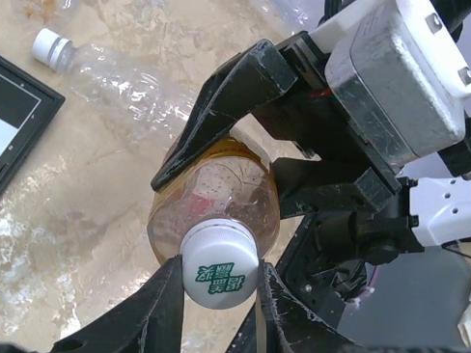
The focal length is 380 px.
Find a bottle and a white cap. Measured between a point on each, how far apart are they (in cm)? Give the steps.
Bottle: pixel (215, 215), depth ≈ 15.5 cm
White cap: pixel (219, 248), depth ≈ 13.3 cm
Gap across the image ≈ 1.1 cm
Depth gap = 15.5 - 13.3 = 2.2 cm
Distance = √(gap across the image² + depth gap²) = √(1.1² + 2.2²) = 2.5 cm
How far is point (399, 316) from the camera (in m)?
0.590
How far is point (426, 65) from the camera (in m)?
0.102
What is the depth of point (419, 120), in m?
0.108
